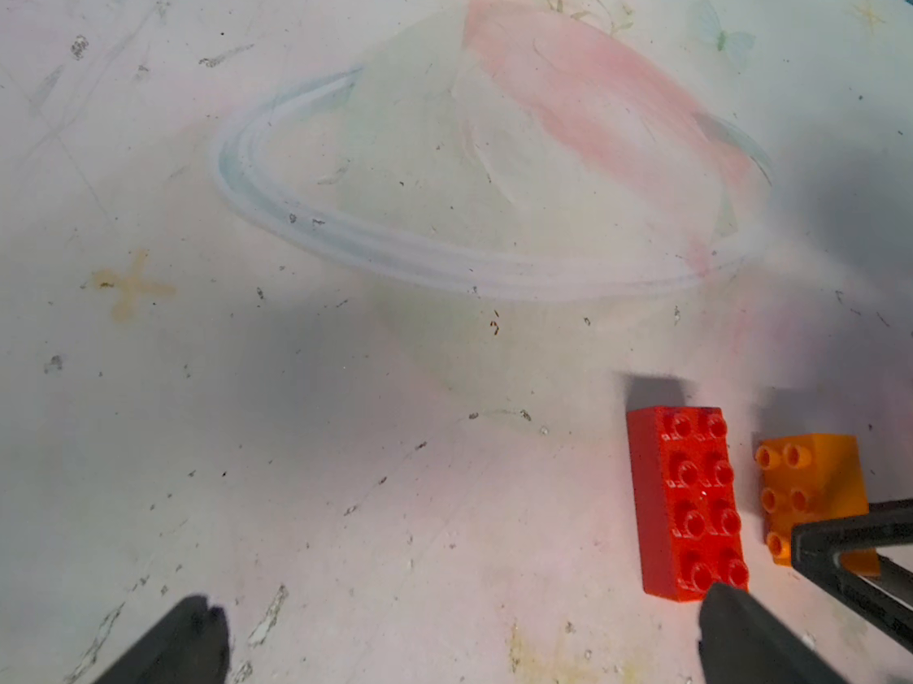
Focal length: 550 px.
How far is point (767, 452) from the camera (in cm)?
22.8
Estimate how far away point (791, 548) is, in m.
0.20
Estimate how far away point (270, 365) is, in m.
0.18
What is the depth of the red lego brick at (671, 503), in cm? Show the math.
Real span ≈ 3.7 cm
Endpoints: (635, 508), (734, 497)
Apparent span = √((734 − 635)² + (508 − 497)²) = 100 px
Depth = focal length × real span ÷ apparent span = 550 × 3.7 ÷ 100 = 20.4 cm
